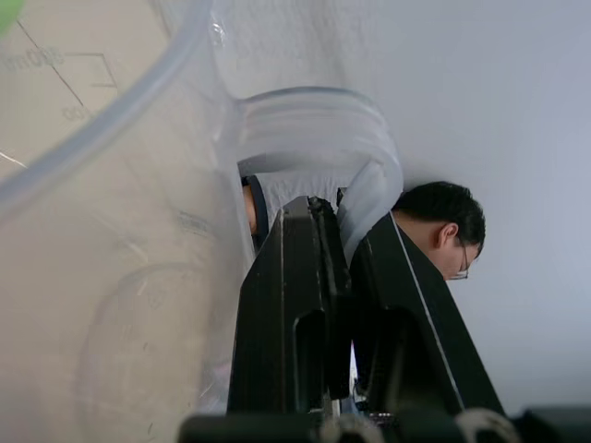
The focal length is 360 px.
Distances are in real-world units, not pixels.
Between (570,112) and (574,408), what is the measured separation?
100.2 cm

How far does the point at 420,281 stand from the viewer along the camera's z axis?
6.1 cm

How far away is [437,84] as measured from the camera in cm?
78.5

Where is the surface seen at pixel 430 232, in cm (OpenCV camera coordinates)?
(34.7, 3.4, 93.1)

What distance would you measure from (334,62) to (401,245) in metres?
0.758

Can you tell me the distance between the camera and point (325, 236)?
0.226ft

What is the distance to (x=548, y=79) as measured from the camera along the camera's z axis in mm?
785

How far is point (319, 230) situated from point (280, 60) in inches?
28.85

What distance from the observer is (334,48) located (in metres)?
0.729

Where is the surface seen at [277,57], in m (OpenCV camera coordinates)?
(-0.037, -0.323, 0.722)

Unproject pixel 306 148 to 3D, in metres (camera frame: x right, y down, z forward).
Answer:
(0.002, -0.013, 0.068)

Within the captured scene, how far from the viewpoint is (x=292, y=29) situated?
0.693m

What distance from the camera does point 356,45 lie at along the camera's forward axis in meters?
0.731

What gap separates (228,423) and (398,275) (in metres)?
0.034

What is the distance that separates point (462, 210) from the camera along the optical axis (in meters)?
0.915

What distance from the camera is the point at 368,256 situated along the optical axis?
0.208 ft

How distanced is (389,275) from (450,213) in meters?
0.934

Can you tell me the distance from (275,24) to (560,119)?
0.683m
